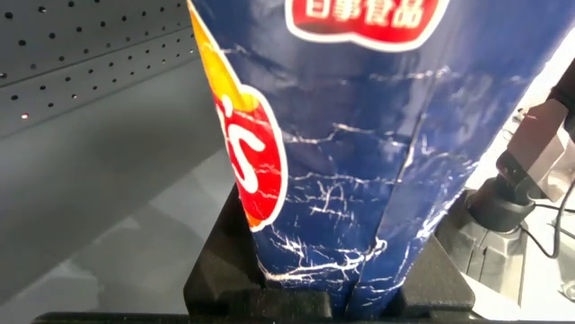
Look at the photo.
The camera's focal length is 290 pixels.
- Measure the surface at x=128, y=33 to the surface at x=160, y=131, straight line. (Unit: inches) Digits only.
= 4.6
- What is the distance between the camera and the surface at x=137, y=102 (inches)? Digits only.
= 14.7
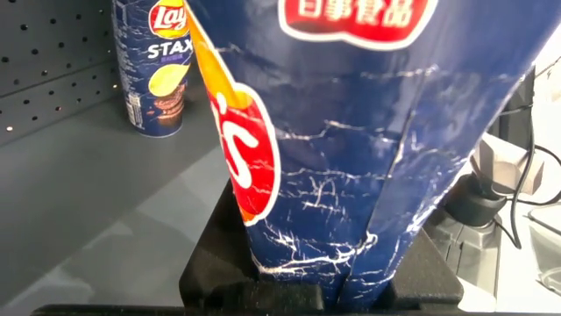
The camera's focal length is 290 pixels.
- Measure the surface at x=124, y=70 to the surface at x=92, y=299, straight line. (Unit: inches) Digits only.
= 8.8
- What is the distance between the camera and the surface at x=170, y=91 (inches)? Digits only.
= 13.1
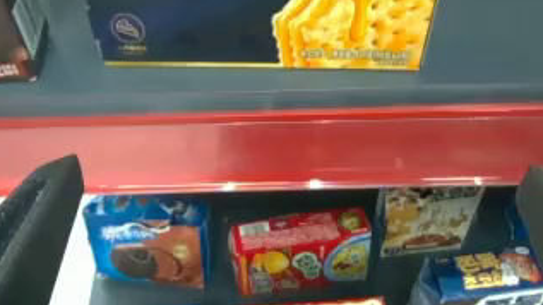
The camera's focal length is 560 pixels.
- Measure the surface at x=499, y=268 to the surface at x=218, y=220, straight line. (Unit: inches) Digits only.
= 11.5
- What is the distance between the camera and the surface at x=268, y=4 (inches)? Digits only.
= 9.8
